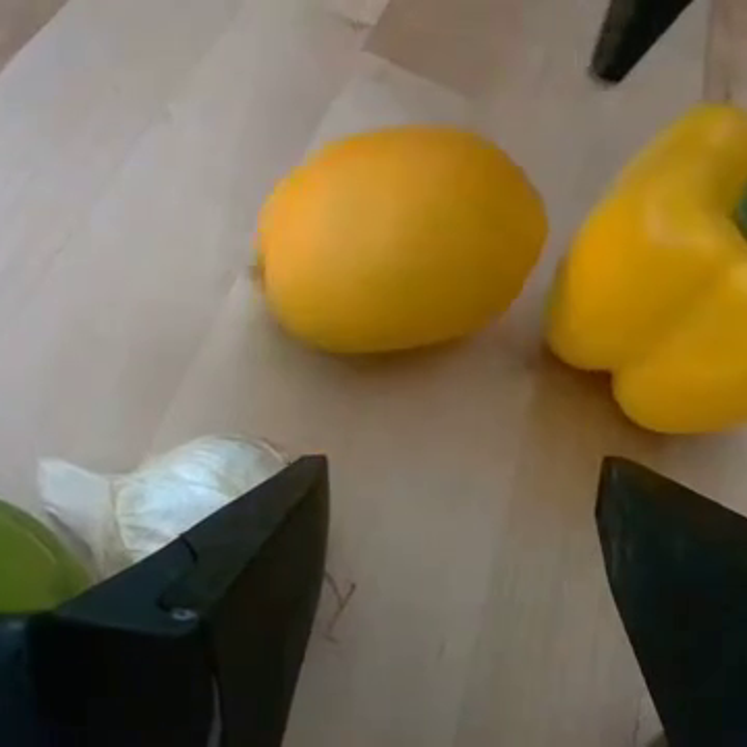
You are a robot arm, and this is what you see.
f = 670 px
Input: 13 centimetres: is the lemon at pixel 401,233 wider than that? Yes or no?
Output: No.
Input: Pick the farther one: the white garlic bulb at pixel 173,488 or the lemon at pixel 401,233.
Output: The lemon.
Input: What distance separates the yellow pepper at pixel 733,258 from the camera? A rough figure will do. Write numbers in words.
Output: Fifteen centimetres.
